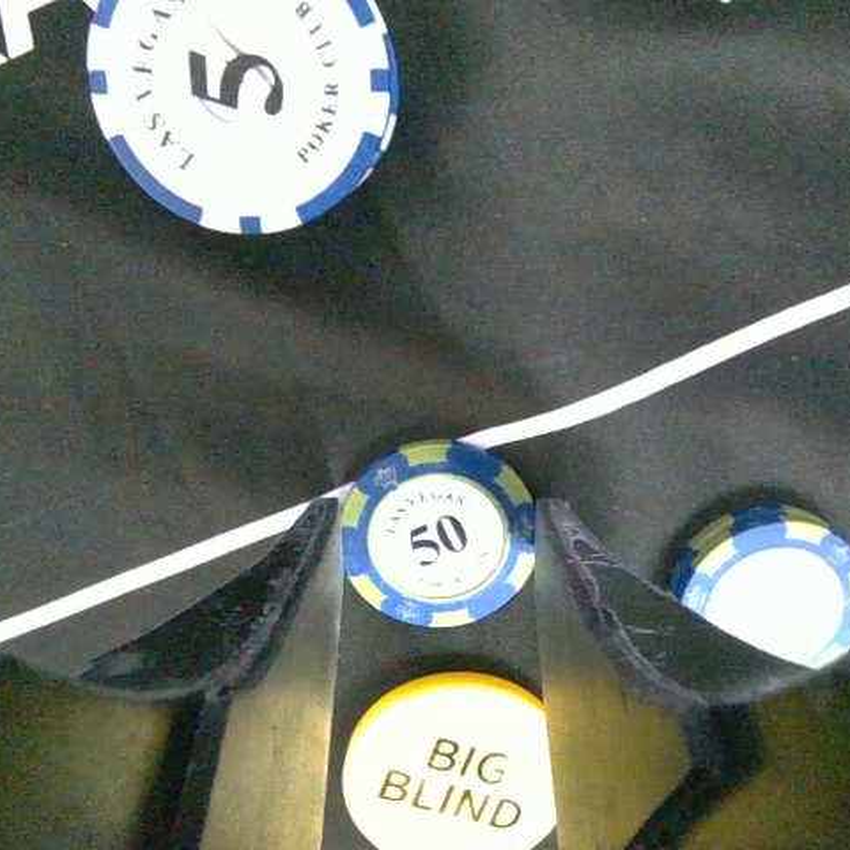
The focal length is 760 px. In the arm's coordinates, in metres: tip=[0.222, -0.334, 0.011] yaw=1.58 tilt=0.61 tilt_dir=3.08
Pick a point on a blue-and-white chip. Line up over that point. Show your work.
Blue-and-white chip: at (245, 87)
Where the gripper would land: (444, 516)
Offset right in the image ≈ -0.027 m
Offset up in the image ≈ 0.073 m
Image right, in the arm's axes = (cos(yaw), sin(yaw)) = (cos(1.58), sin(1.58)) = (-0.009, 1.000)
Image up, in the arm's axes = (-sin(yaw), cos(yaw)) = (-1.000, -0.009)
Move = offset right × image right + offset up × image up = -0.027 × (-0.009, 1.000) + 0.073 × (-1.000, -0.009) = (-0.073, -0.028) m
Target = tip + move = (0.222, -0.334) + (-0.073, -0.028) = (0.149, -0.362) m
Distance to move = √((-0.073)² + (-0.028)²) = 0.078 m
Lined up to begin with (within 0.02 m)? 0.078 ≥ 0.02, so no
